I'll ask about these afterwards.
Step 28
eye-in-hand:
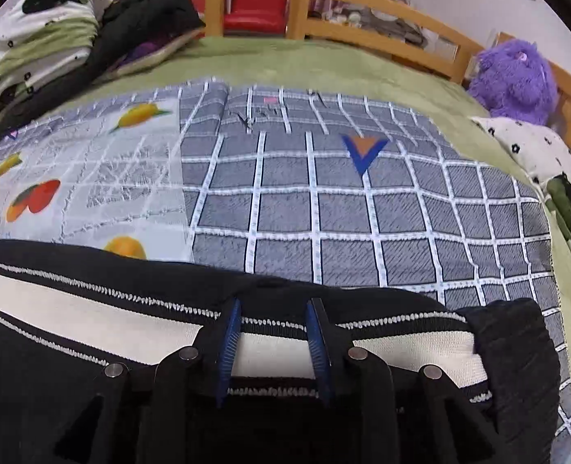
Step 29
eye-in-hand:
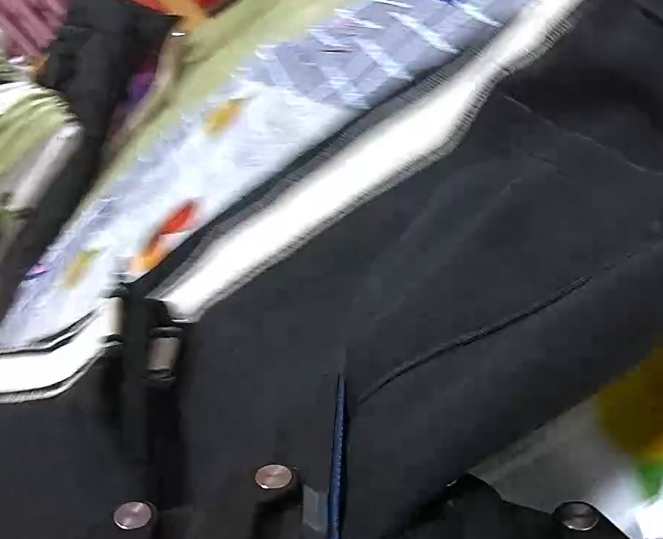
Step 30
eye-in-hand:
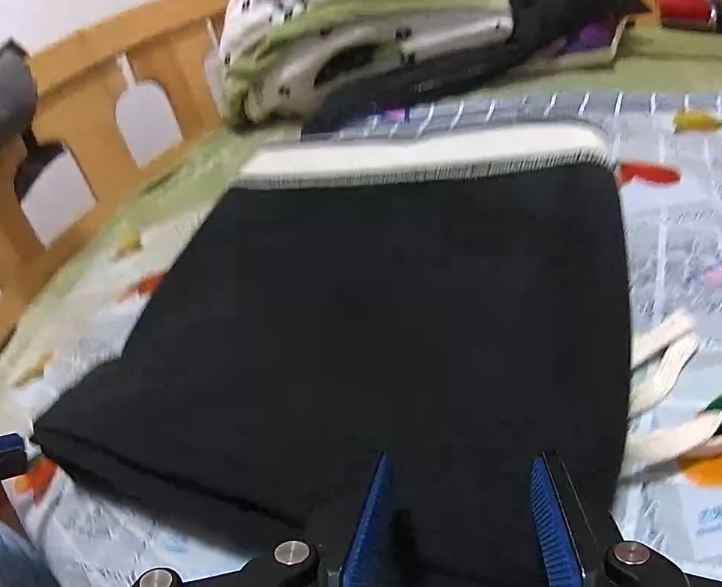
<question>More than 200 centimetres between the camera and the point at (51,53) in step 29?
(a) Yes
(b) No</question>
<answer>(b) No</answer>
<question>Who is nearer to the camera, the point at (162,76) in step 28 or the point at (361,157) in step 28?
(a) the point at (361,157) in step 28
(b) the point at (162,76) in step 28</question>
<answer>(a) the point at (361,157) in step 28</answer>
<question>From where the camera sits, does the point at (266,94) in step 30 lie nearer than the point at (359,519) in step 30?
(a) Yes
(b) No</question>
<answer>(b) No</answer>
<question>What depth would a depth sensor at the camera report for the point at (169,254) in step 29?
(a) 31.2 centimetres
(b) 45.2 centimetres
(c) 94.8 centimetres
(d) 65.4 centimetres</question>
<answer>(a) 31.2 centimetres</answer>
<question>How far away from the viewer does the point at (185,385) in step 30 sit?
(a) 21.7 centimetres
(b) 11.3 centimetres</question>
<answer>(a) 21.7 centimetres</answer>
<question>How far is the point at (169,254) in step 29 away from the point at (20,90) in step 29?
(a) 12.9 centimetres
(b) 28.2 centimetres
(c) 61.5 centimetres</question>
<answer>(c) 61.5 centimetres</answer>
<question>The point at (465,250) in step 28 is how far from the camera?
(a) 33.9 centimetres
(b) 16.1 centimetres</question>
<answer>(b) 16.1 centimetres</answer>
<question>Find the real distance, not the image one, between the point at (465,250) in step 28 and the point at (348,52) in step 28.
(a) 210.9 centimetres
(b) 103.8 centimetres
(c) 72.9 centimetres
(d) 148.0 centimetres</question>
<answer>(c) 72.9 centimetres</answer>
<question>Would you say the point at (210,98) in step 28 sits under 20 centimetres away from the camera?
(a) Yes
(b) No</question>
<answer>(b) No</answer>
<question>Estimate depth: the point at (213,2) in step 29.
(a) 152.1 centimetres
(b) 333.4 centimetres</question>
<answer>(a) 152.1 centimetres</answer>
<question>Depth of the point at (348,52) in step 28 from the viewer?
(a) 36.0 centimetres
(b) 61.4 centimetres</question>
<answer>(b) 61.4 centimetres</answer>
